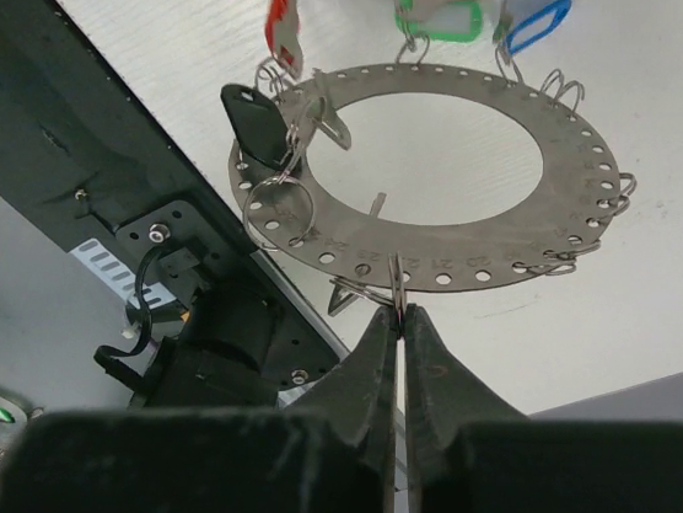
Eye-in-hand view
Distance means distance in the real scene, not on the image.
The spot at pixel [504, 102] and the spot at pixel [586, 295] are 232 mm apart.
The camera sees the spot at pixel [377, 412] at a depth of 78 mm.
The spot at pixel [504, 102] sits 203 mm from the camera.
